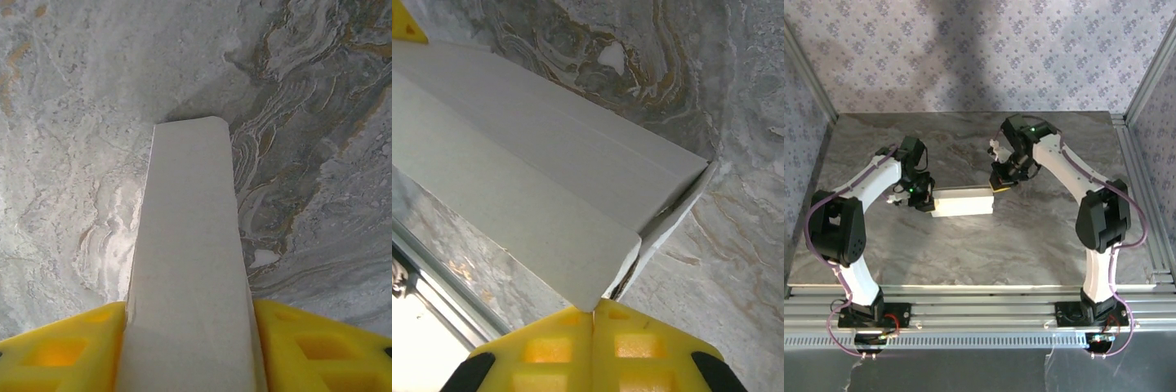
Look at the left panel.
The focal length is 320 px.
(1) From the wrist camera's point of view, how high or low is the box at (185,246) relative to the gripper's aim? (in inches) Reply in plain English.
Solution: Moving 0.8 in up aligns it.
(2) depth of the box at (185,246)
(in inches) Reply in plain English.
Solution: Roughly 3.6 in from the viewpoint.
